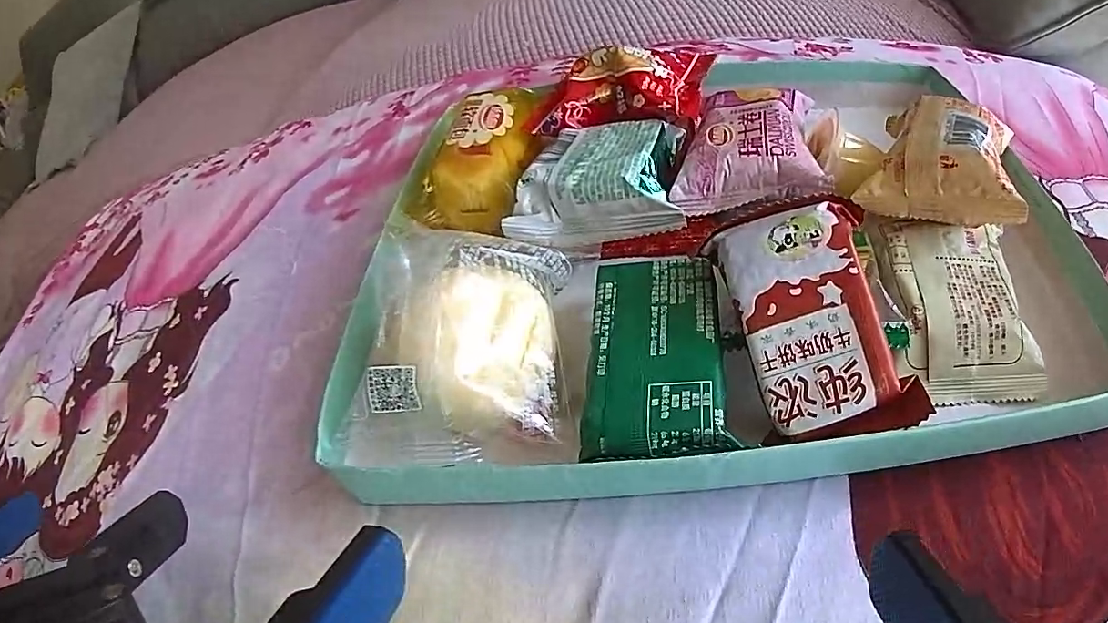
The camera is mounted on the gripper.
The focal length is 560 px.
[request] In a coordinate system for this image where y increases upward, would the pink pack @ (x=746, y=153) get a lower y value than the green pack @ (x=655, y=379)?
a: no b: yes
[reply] a
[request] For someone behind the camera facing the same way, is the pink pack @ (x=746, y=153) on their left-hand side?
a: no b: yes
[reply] a
